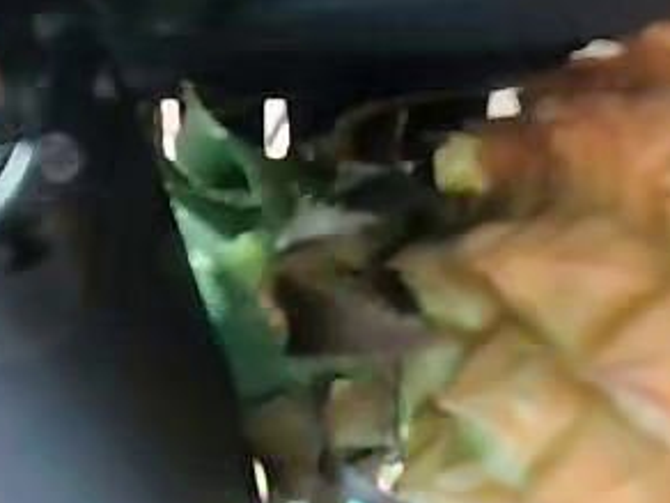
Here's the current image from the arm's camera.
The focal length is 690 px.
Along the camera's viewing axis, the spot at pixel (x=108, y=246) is 6.3cm out.
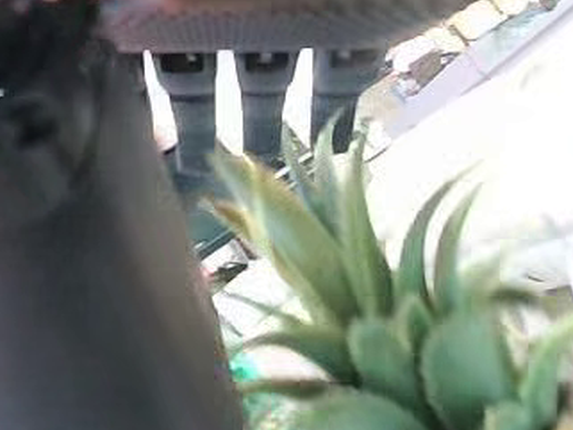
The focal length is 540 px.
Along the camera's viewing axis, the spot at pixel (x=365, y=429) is 11.2cm out.
